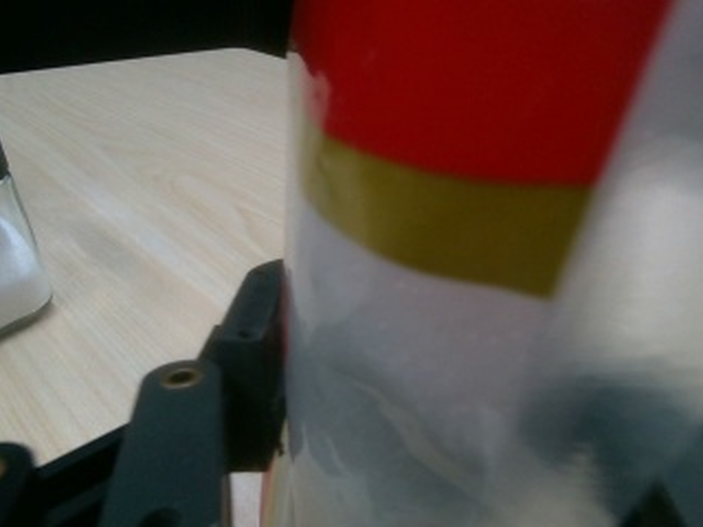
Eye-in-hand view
straight-line distance the surface at (247, 442) to the surface at (110, 192)	0.301 meters
measured distance the surface at (82, 264) to the surface at (174, 374)	0.221 meters
camera range to the surface at (110, 192)	0.322 meters
the surface at (49, 455) to the surface at (56, 352) dist	0.054 meters
the surface at (56, 352) depth value	0.200 meters
nearer to lens (the surface at (82, 264) / the surface at (38, 343))	the surface at (38, 343)
